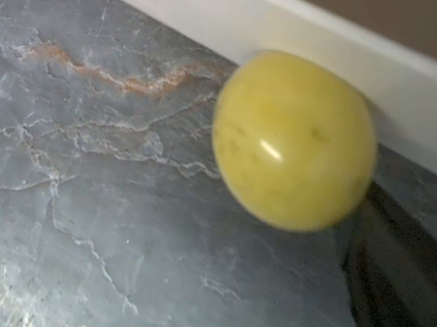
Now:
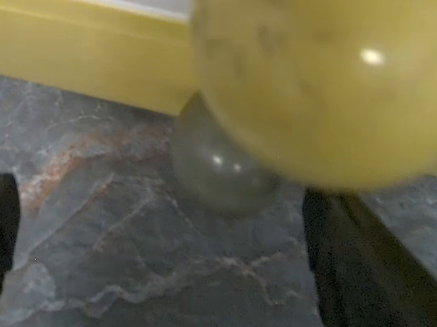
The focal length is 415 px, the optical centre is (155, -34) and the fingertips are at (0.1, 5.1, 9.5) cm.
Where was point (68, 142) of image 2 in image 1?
[186, 62]
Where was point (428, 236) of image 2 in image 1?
out of view
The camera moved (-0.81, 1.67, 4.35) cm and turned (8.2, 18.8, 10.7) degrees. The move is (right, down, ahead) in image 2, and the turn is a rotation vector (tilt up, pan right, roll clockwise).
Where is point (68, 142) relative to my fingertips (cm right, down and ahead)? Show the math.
Same point in image 1: (186, 62)
Lens distortion: small
With the camera's turn undone = (186, 62) rotated by (-8.2, -18.8, -10.7) degrees = (71, 136)
Parallax in y = 136 - 142 = -6 px, too small to triangulate
Depth by eye: about 13.8 cm
Right of the camera: about -2.9 cm
Down from the camera: about 5.5 cm
Offset = (right, down, depth) - fingertips = (-2.9, 5.5, 13.8) - (0.1, 5.1, 9.5) = (-3.0, 0.4, 4.3) cm
Between the fingers? no
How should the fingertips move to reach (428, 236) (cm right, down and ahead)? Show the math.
Same point in image 1: out of view, so can't triangulate
Depth by eye: about 12.3 cm
Right of the camera: about 8.1 cm
Down from the camera: about 7.5 cm
Offset = (right, down, depth) - fingertips = (8.1, 7.5, 12.3) - (0.1, 5.1, 9.5) = (8.0, 2.4, 2.8) cm
Between the fingers? no
